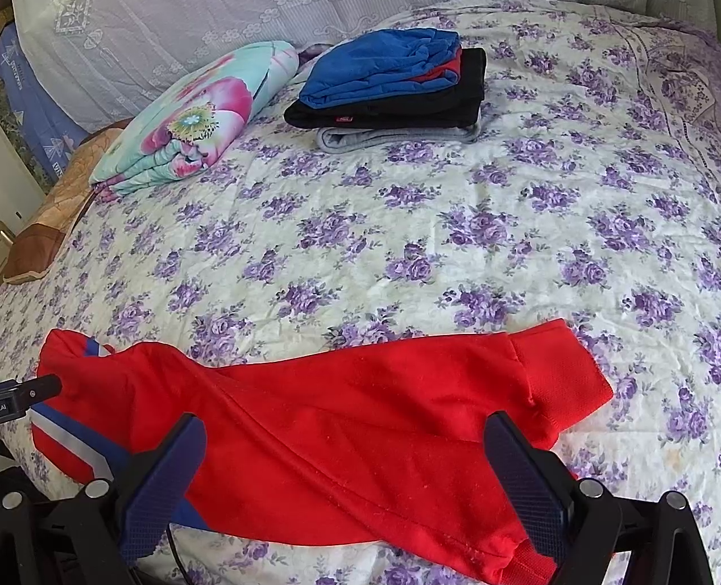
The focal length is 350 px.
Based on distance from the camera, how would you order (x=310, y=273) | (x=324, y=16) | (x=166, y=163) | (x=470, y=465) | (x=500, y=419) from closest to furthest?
(x=500, y=419) → (x=470, y=465) → (x=310, y=273) → (x=166, y=163) → (x=324, y=16)

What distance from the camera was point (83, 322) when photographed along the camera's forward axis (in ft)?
1.294

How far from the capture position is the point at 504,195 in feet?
1.110

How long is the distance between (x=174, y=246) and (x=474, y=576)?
1.600ft

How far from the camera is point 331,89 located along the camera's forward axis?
40.5 centimetres

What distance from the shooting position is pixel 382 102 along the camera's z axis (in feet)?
1.317

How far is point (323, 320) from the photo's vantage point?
29.6 cm

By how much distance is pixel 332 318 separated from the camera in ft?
0.964

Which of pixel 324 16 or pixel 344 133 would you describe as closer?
pixel 344 133

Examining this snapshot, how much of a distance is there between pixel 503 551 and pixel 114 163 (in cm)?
88.0

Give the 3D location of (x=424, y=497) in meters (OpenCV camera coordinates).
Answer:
(0.037, 0.115, 0.172)

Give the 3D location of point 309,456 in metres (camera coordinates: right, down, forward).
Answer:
(-0.032, 0.104, 0.205)

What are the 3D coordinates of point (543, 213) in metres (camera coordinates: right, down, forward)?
(0.184, -0.082, 0.313)

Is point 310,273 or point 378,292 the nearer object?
point 378,292

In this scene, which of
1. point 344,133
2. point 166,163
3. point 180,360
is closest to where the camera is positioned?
point 180,360

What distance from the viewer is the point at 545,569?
13.1 centimetres

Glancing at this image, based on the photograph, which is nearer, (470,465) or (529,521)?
(529,521)

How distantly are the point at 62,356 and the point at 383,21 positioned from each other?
81.4 centimetres

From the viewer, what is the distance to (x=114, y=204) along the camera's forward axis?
617 millimetres

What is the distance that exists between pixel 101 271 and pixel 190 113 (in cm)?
31.1

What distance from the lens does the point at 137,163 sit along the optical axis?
1.863ft

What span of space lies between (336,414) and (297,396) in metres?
0.039

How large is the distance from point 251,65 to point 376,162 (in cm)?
44.3
